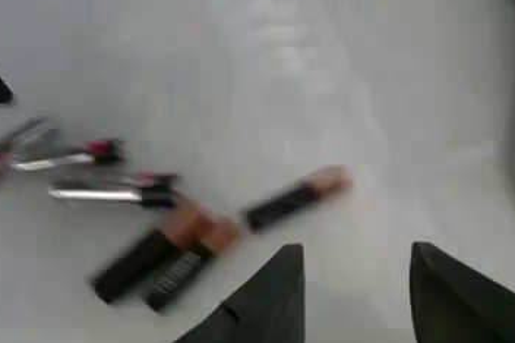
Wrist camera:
1. If one sentence says the black-and-copper battery at (179, 273) is not left of centre and another says the black-and-copper battery at (179, 273) is not right of centre, which sentence is wrong, the first or the second?
the first
2. After applying np.flipud to the image, which would appear lower, the stray Duracell battery at (328, 181) or the black-and-copper battery at (179, 273)?
the stray Duracell battery
3. Listing the black-and-copper battery at (179, 273) and the stray Duracell battery at (328, 181) by position from left to right, someone accidentally reversed the order. Which ended up first, the black-and-copper battery at (179, 273) or the stray Duracell battery at (328, 181)?
the stray Duracell battery
